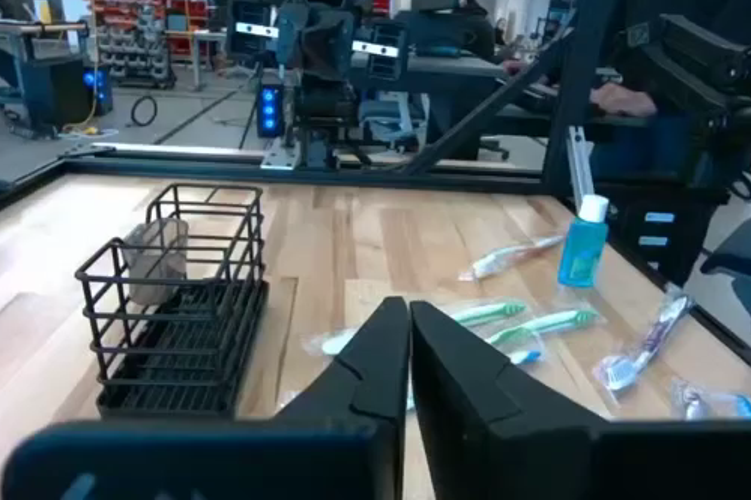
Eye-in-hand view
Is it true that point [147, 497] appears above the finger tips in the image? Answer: No.
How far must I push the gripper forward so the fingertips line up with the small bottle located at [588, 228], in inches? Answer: It's 14.5 inches.
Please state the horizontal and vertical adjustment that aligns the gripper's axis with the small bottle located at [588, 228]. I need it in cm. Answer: Move 21.7 centimetres right and 10.8 centimetres down.
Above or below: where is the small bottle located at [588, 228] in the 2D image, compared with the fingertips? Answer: The small bottle located at [588, 228] appears above the fingertips in the 2D image.
